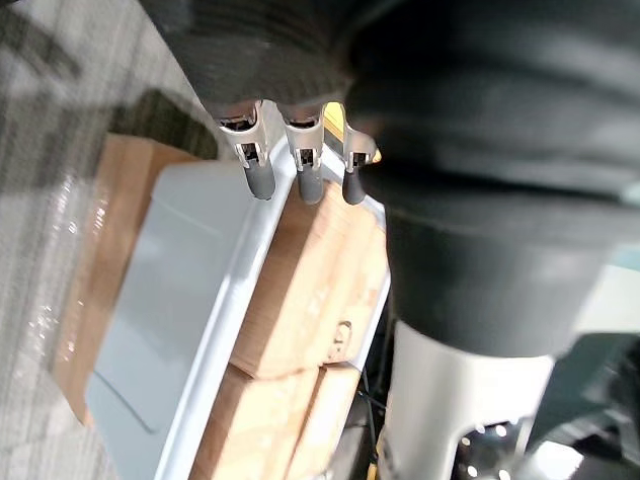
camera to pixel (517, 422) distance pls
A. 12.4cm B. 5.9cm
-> B.
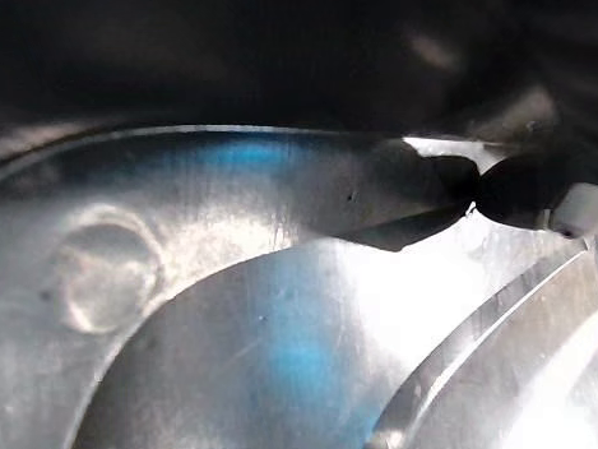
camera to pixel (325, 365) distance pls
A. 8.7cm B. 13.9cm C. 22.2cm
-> A.
